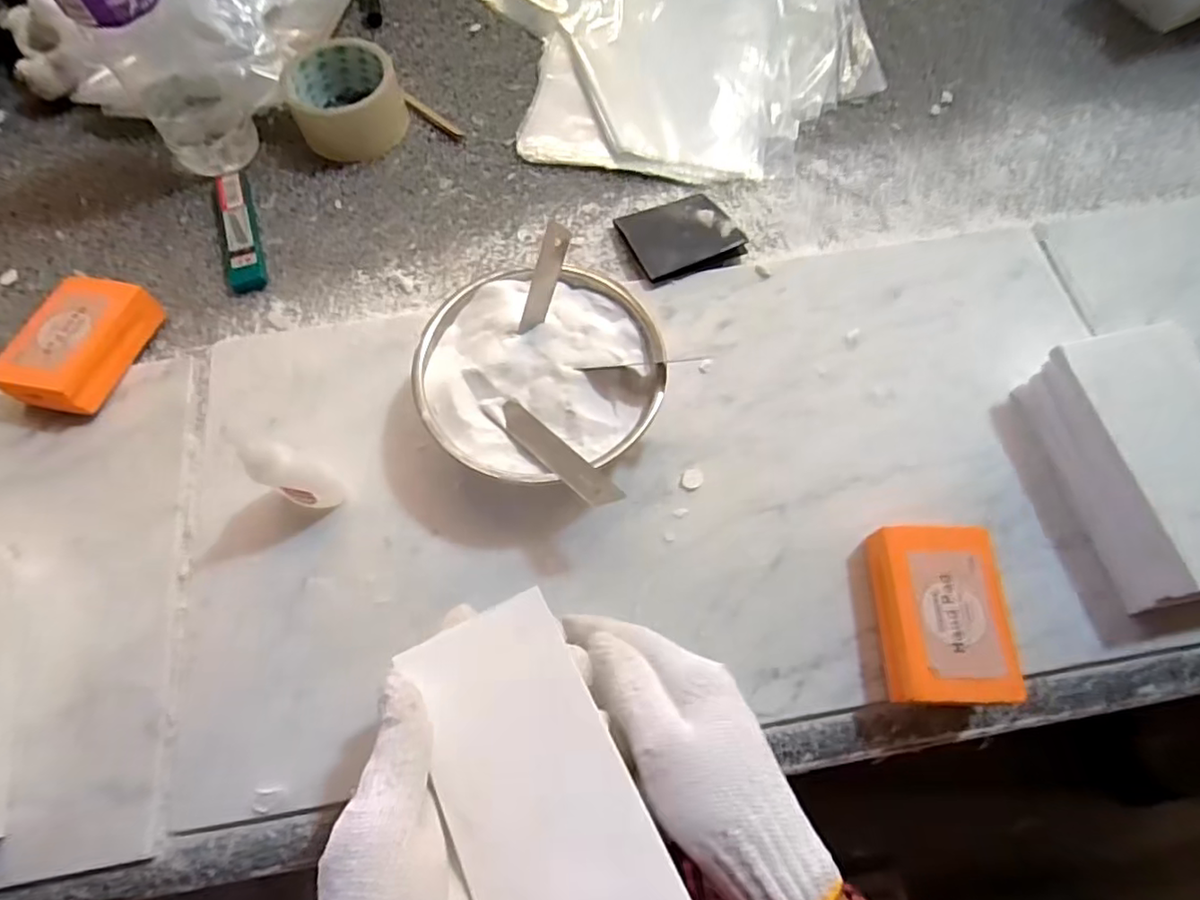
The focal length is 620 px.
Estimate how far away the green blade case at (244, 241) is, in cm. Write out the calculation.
Endpoints: (230, 173), (250, 292)
True span ≈ 9.4 cm
Span in pixels = √((250 - 230)² + (292 - 173)²) = 121 px
Distance = focal length · true span / span in pixels = 620 · 9.4 / 121 = 48.2 cm
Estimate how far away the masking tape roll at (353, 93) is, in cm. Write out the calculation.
Endpoints: (283, 100), (405, 100)
True span ≈ 10.1 cm
Span in pixels = 405 - 283 = 122 px
Distance = focal length · true span / span in pixels = 620 · 10.1 / 122 = 51.3 cm
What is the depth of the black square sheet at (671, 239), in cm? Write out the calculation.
Endpoints: (630, 252), (732, 220)
True span ≈ 8.1 cm
Span in pixels = √((732 - 630)² + (252 - 220)²) = 107 px
Distance = focal length · true span / span in pixels = 620 · 8.1 / 107 = 46.9 cm
